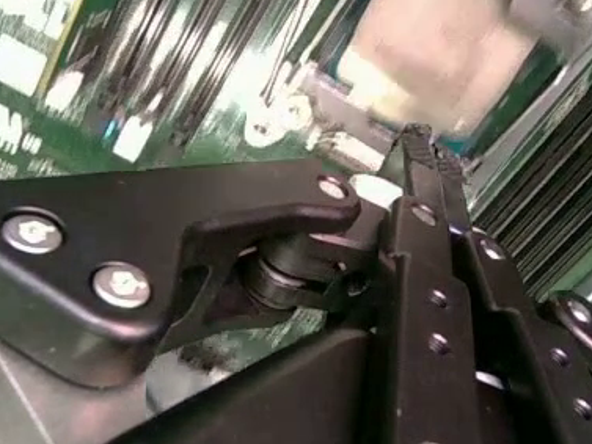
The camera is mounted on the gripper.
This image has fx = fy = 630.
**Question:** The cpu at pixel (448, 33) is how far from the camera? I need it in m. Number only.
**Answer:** 0.160

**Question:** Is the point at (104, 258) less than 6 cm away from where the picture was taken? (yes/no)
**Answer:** no

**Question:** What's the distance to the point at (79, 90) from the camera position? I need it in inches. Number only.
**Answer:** 6.6

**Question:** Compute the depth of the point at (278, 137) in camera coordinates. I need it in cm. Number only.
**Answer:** 18.4

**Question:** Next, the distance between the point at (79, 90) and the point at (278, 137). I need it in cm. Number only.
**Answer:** 5.4

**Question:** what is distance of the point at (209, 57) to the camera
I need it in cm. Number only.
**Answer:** 17.3

